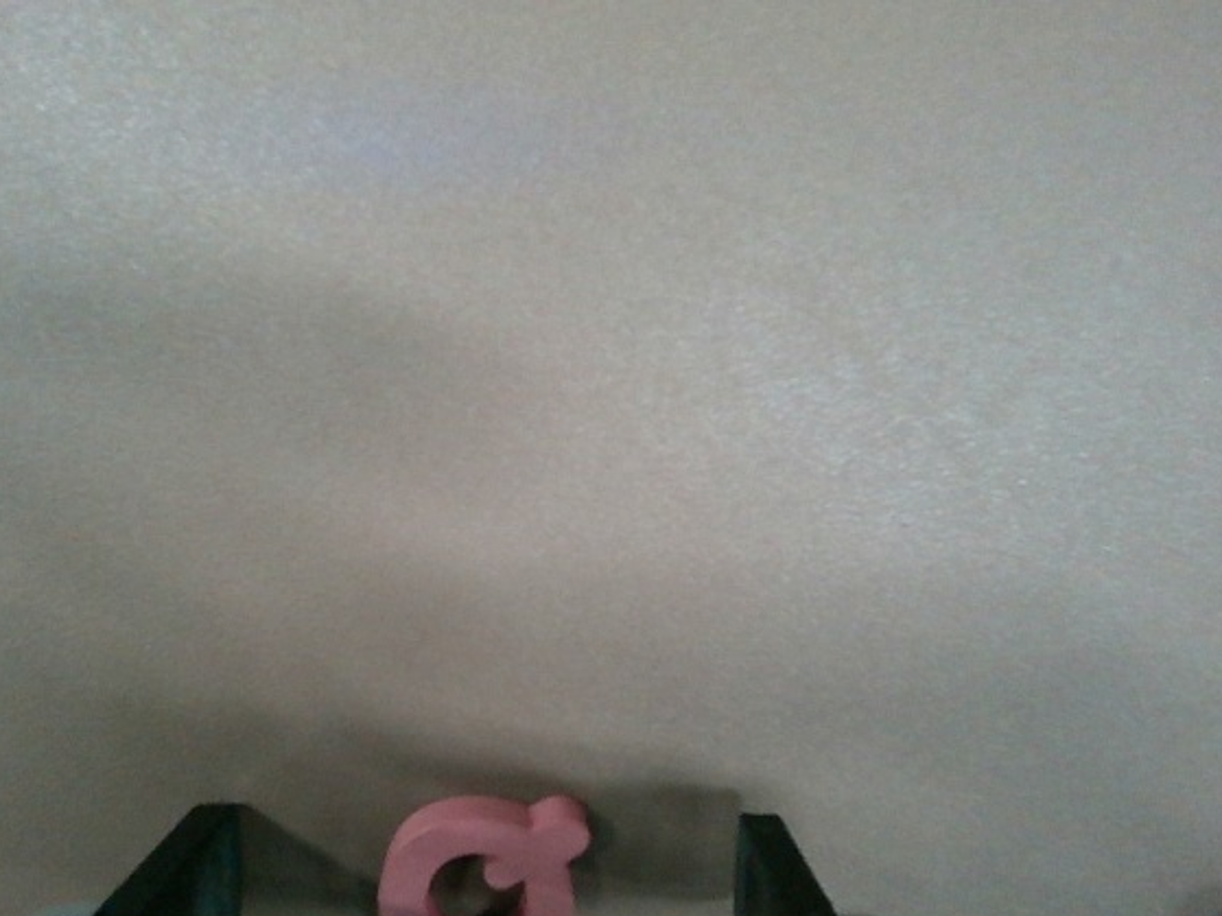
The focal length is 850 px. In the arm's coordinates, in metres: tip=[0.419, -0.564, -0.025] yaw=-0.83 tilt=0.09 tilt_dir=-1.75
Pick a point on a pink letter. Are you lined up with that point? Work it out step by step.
Pink letter: at (484, 890)
Where the gripper would land: (489, 854)
Offset right in the picture: about 0.000 m
Offset up in the picture: about 0.001 m
Picture right, in the arm's axes = (cos(yaw), sin(yaw)) = (cos(-0.83), sin(-0.83)) = (0.675, -0.738)
Picture up, in the arm's axes = (-sin(yaw), cos(yaw)) = (0.738, 0.675)
Move = offset right * picture right + offset up * picture up = 0.000 * (0.675, -0.738) + 0.001 * (0.738, 0.675) = (0.001, 0.001) m
Goal = tip + move = (0.419, -0.564) + (0.001, 0.001) = (0.420, -0.563) m
Distance to move = sqrt(0.001^2 + 0.001^2) = 0.001 m
Lined up (within 0.02 m)? 0.001 < 0.02, so yes
